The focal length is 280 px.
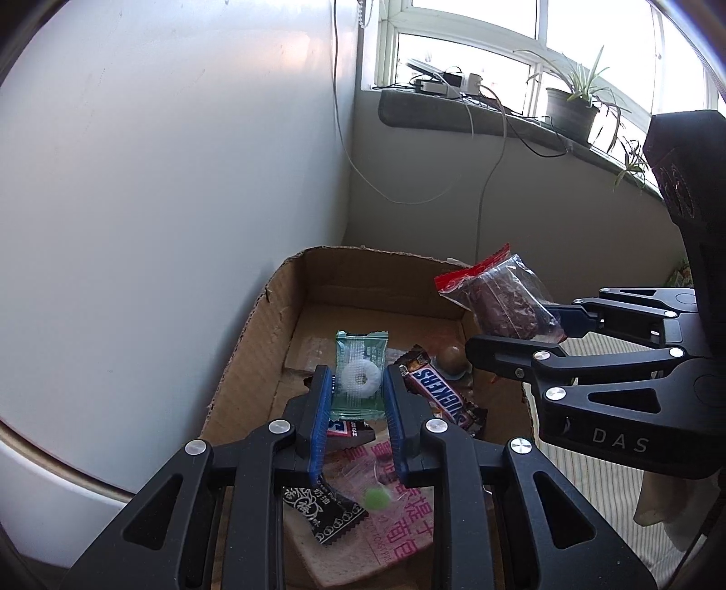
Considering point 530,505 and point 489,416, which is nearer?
point 530,505

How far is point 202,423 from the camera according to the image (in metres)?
0.137

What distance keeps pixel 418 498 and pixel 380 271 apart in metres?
0.178

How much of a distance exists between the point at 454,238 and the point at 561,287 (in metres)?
0.364

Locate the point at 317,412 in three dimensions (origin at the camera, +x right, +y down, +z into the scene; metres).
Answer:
(-0.013, 0.036, 0.084)

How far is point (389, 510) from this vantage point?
110 millimetres

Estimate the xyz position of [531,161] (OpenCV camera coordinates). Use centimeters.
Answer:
(36.6, -29.6, 45.2)

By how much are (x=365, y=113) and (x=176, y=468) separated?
590mm

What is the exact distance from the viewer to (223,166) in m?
0.129

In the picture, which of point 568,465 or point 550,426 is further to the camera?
point 568,465

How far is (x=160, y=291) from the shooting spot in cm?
10.0

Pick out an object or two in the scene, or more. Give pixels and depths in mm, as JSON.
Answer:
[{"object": "open cardboard box", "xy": [277, 317], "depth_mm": 206}, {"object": "green mint packet", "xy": [360, 374], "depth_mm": 120}, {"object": "pink-printed bag", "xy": [399, 518], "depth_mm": 107}]

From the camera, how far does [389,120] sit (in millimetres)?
462

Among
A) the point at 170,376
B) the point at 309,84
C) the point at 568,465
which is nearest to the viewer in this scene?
the point at 170,376

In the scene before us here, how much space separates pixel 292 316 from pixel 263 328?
0.050 m

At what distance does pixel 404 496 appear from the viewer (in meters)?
0.116

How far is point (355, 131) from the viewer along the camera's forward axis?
1.621 ft

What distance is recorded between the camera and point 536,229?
547 mm
